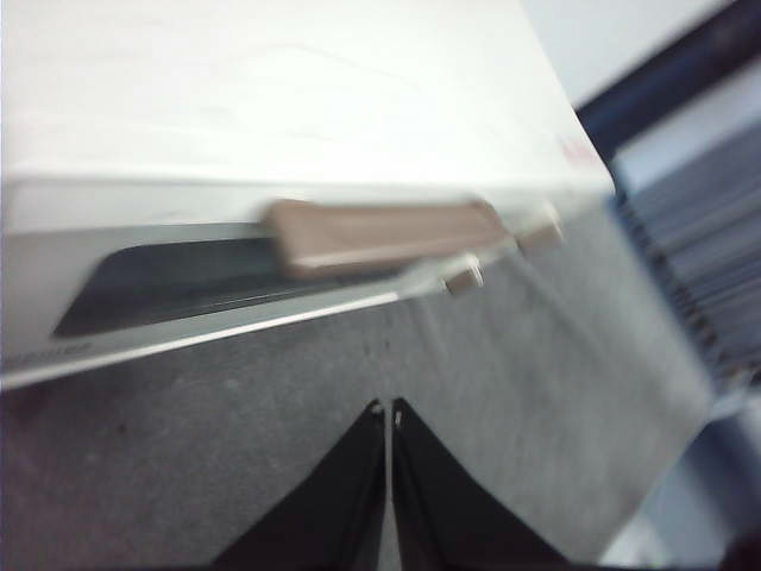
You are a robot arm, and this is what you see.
Planning a pinch grasp on the beige handle located at x=382, y=234: how wide is it (metres)? Tell me briefly.
The breadth of the beige handle located at x=382, y=234 is about 0.026 meters.
